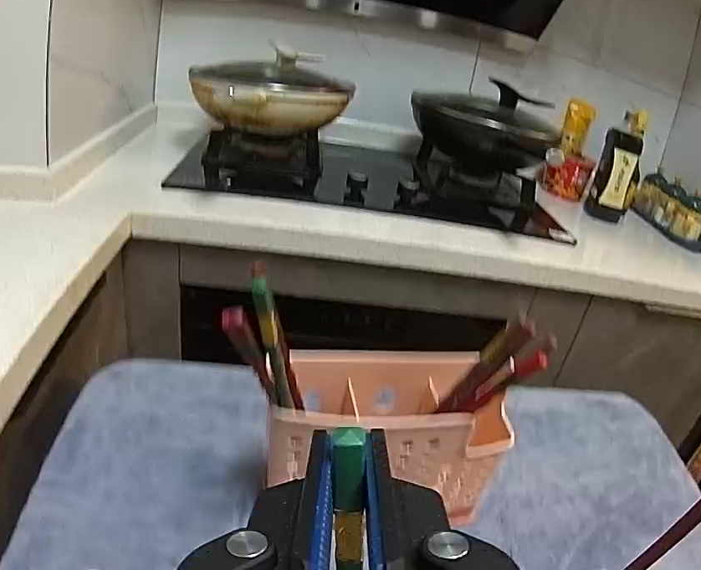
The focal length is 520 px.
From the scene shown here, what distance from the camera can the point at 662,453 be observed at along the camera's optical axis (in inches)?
20.21

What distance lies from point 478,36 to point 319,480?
1.244 metres

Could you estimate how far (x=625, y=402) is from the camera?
0.598m

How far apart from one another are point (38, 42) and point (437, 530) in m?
0.794

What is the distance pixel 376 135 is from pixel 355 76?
15.8 centimetres

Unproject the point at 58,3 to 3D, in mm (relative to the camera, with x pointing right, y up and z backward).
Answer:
(-425, 418, -583)

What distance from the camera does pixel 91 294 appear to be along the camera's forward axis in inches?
24.01

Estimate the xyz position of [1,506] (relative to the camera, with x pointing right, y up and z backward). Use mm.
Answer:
(-342, -212, -383)

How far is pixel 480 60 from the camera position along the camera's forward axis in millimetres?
1192

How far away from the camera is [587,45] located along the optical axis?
3.842 ft

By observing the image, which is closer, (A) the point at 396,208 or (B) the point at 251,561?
(B) the point at 251,561

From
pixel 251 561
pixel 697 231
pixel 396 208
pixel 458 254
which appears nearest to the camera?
pixel 251 561

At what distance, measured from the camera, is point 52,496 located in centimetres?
36.0

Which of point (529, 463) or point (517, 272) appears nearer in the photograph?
point (529, 463)

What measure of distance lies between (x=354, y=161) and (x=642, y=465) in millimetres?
831

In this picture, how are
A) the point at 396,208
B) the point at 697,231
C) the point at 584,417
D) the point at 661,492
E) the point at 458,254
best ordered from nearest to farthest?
the point at 661,492 → the point at 584,417 → the point at 458,254 → the point at 396,208 → the point at 697,231

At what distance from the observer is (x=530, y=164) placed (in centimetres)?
95.6

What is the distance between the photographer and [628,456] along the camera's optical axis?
1.655ft

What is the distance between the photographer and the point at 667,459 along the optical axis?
50.7cm

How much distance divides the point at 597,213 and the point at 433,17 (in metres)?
0.596

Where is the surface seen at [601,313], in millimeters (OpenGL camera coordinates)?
(467, -49, -875)

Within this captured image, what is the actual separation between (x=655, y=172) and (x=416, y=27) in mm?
772

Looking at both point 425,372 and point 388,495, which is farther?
point 425,372
